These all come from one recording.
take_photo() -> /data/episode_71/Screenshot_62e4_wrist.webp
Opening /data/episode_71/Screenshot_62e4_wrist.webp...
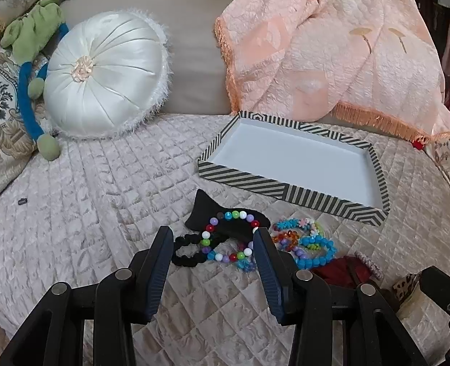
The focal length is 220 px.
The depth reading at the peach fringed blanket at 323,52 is 19 inches.
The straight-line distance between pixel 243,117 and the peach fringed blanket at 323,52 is 11 inches.
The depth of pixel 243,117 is 21 inches.
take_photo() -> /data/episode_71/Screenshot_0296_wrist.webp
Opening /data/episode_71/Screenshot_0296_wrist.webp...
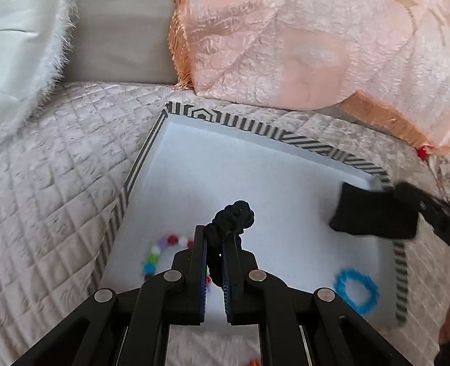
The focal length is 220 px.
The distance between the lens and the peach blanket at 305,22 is 10 inches.
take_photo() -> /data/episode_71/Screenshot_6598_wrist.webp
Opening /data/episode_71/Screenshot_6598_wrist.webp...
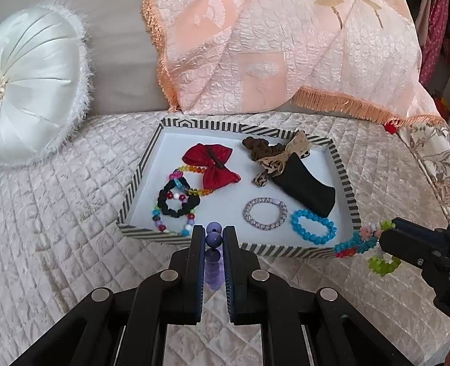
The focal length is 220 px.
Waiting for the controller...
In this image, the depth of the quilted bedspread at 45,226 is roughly 11 inches.
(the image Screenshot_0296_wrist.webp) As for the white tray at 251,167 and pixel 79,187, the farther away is the white tray at 251,167.
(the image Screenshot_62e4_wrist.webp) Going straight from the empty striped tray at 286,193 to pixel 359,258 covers 6 inches.
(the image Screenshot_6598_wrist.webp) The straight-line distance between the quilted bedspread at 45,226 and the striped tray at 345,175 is 20 inches.
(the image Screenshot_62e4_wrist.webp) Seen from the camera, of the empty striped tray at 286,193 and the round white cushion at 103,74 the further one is the round white cushion.
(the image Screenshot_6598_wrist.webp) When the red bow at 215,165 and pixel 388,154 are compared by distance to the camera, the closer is the red bow at 215,165.
